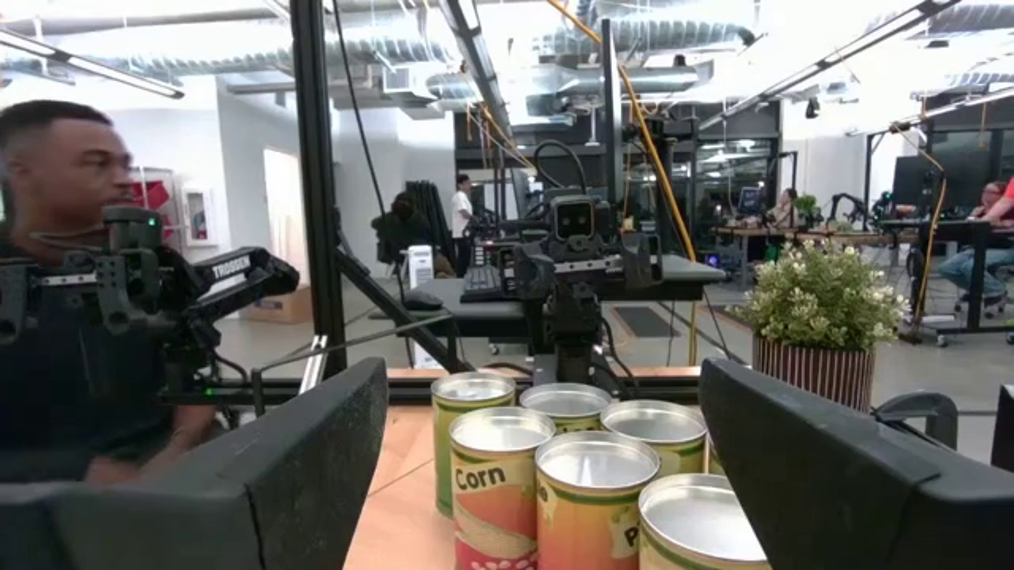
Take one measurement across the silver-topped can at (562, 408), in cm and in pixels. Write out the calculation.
Actual span ≈ 5.2 cm
Edge pixels: (531, 408), (604, 408)
Span in pixels = 604 - 531 = 73 px
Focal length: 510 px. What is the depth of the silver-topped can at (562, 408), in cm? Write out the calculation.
Distance from the camera = focal length × actual span / span in pixels = 510 × 5.2 / 73 = 36.3 cm
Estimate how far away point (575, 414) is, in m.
0.36
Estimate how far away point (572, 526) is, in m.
0.26
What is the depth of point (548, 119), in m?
4.76
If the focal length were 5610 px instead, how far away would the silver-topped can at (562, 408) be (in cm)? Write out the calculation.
Distance from the camera = focal length × actual span / span in pixels = 5610 × 5.2 / 73 = 399.6 cm
